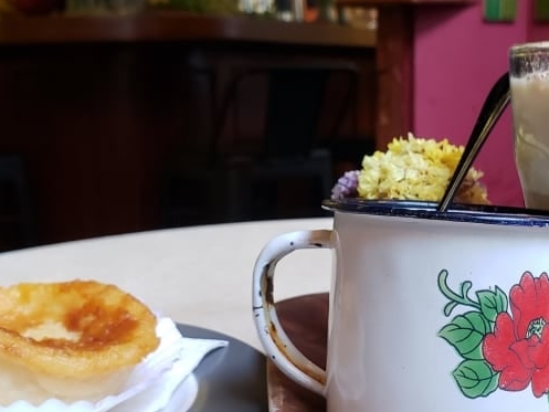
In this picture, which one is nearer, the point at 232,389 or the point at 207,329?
the point at 232,389

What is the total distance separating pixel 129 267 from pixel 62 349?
0.49 m

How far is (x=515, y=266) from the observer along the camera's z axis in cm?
40

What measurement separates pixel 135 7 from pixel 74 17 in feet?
1.10

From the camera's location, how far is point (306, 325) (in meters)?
0.66

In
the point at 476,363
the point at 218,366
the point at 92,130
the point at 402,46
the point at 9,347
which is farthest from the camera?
the point at 92,130

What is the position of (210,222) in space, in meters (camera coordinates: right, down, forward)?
(-0.19, 0.05, 2.64)

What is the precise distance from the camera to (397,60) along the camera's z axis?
78.8 inches

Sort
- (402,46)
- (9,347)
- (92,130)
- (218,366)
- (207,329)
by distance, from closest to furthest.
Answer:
(9,347), (218,366), (207,329), (402,46), (92,130)

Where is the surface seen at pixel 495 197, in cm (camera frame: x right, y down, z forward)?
(41, -2, 163)

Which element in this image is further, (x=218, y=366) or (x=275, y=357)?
(x=218, y=366)

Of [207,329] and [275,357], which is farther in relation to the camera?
[207,329]

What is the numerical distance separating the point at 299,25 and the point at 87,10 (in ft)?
2.15

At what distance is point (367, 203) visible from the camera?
16.4 inches

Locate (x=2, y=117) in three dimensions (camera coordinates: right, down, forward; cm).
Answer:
(-91, -30, 308)

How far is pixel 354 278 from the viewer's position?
1.40 feet

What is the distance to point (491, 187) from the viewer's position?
163cm

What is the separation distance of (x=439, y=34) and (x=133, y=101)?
3.90 feet

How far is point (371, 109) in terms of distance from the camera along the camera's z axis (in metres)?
3.58

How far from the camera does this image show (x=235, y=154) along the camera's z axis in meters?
2.68

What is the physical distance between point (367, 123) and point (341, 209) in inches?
125

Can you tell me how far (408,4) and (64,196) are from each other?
152 cm

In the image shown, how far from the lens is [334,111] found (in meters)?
3.39
